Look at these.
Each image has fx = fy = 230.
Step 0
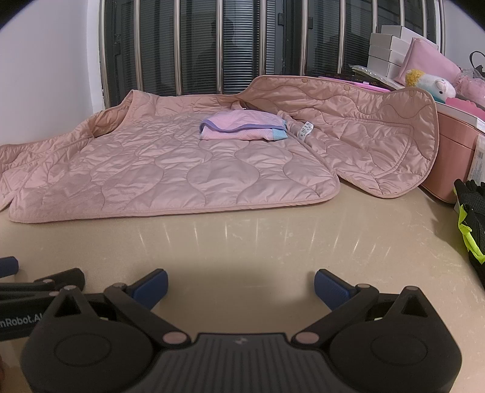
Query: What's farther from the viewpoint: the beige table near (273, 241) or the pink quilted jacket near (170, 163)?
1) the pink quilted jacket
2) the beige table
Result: 1)
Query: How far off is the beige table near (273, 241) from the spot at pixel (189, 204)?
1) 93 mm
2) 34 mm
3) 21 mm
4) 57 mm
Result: 1)
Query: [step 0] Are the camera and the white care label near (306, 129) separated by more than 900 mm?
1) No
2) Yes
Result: 1)
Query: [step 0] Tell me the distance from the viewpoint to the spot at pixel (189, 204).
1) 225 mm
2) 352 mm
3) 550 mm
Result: 1)
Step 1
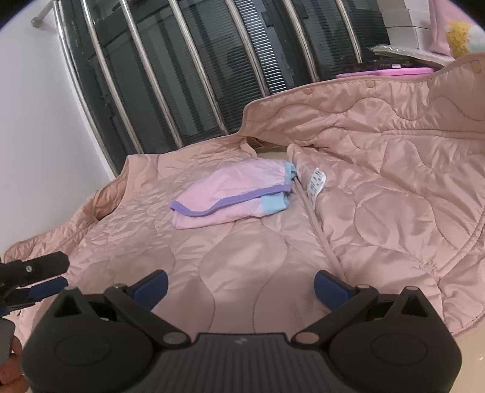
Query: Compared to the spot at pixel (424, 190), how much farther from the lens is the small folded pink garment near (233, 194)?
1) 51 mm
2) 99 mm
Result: 2)
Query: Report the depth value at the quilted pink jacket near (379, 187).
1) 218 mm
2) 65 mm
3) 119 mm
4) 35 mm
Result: 1)
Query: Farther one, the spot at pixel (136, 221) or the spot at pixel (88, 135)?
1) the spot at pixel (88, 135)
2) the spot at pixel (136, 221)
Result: 1)
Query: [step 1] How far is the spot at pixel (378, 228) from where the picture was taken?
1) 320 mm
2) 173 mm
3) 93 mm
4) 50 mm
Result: 2)
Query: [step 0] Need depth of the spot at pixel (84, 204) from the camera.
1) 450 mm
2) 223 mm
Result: 2)
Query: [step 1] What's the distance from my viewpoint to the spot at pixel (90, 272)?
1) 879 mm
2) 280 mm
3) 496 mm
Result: 2)
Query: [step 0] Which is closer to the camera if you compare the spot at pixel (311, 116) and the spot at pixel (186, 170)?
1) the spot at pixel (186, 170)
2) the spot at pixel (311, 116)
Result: 1)
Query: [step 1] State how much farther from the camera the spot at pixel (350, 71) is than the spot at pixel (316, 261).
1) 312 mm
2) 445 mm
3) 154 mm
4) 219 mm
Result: 4)
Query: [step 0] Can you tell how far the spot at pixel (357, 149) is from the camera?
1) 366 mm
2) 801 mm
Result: 1)
